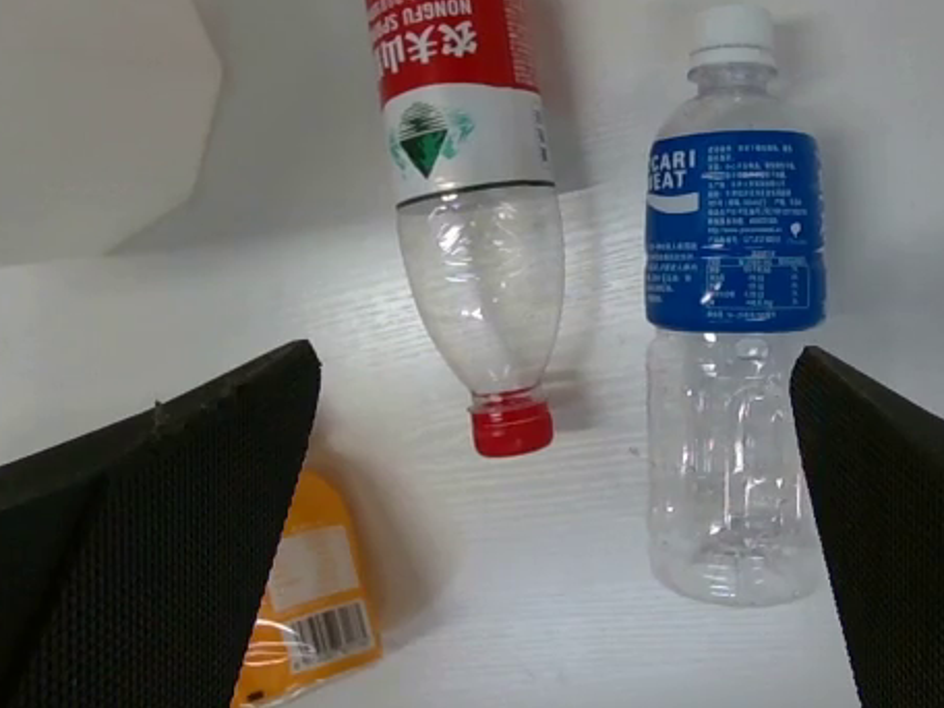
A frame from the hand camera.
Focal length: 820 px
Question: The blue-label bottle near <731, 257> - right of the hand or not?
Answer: Yep.

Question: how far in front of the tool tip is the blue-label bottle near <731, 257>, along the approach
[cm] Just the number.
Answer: 9.9

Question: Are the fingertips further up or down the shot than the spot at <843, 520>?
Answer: Up.

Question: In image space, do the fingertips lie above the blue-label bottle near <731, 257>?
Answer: Nope.

